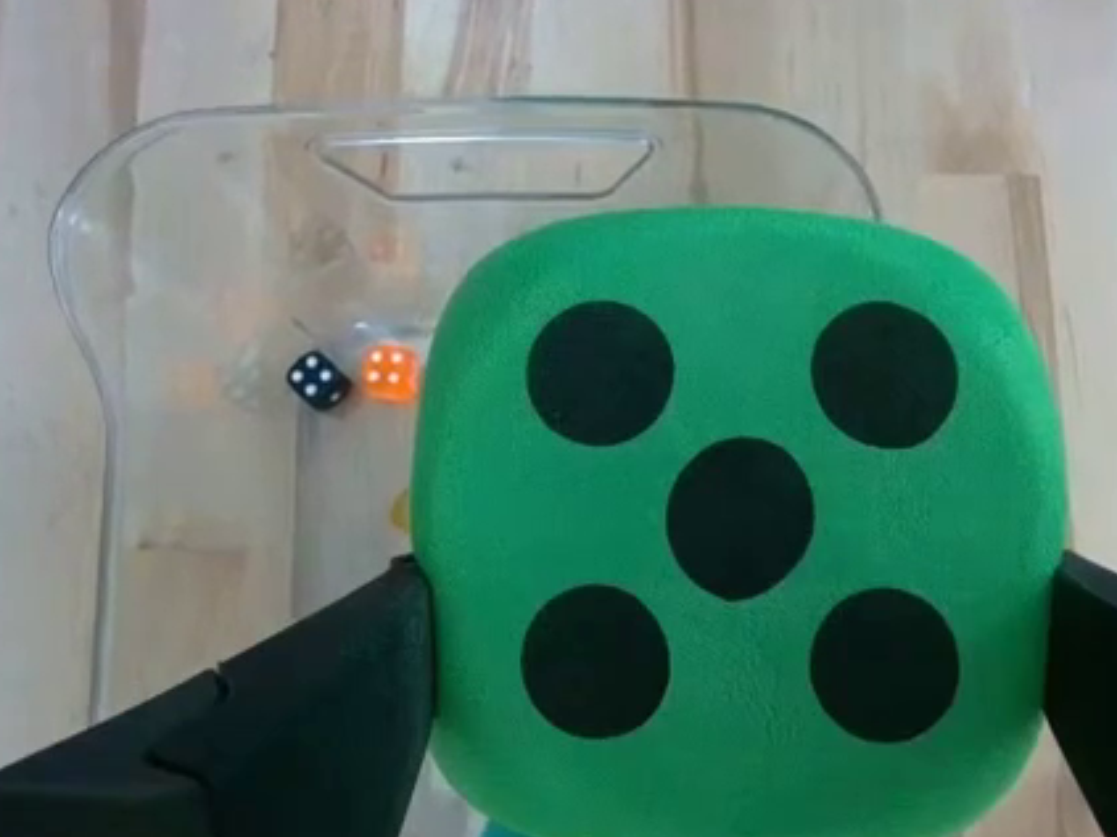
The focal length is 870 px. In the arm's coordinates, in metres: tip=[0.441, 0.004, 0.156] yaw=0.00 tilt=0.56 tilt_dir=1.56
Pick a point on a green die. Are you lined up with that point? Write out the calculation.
Green die: at (740, 479)
Where the gripper would land: (753, 609)
Error right in the image ≈ -0.003 m
Error up in the image ≈ 0.014 m
Image right, in the arm's axes = (cos(yaw), sin(yaw)) = (cos(0.00), sin(0.00)) = (1.000, 0.000)
Image up, in the arm's axes = (-sin(yaw), cos(yaw)) = (0.000, 1.000)
Move = error right * image right + error up * image up = -0.003 * (1.000, 0.000) + 0.014 * (0.000, 1.000) = (-0.003, 0.014) m
Goal = tip + move = (0.441, 0.004) + (-0.003, 0.014) = (0.438, 0.018) m
Length of the move = sqrt((-0.003)^2 + 0.014^2) = 0.014 m
Lined up (within 0.02 m)? 0.014 < 0.02, so yes
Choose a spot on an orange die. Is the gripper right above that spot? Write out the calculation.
Orange die: at (389, 365)
Where the gripper would land: (753, 609)
Error right in the image ≈ -0.099 m
Error up in the image ≈ 0.080 m
Image right, in the arm's axes = (cos(yaw), sin(yaw)) = (cos(0.00), sin(0.00)) = (1.000, 0.000)
Image up, in the arm's axes = (-sin(yaw), cos(yaw)) = (0.000, 1.000)
Move = error right * image right + error up * image up = -0.099 * (1.000, 0.000) + 0.080 * (0.000, 1.000) = (-0.099, 0.080) m
Goal = tip + move = (0.441, 0.004) + (-0.099, 0.080) = (0.342, 0.084) m
Length of the move = sqrt((-0.099)^2 + 0.080^2) = 0.127 m
Lined up (within 0.02 m)? 0.127 >= 0.02, so no
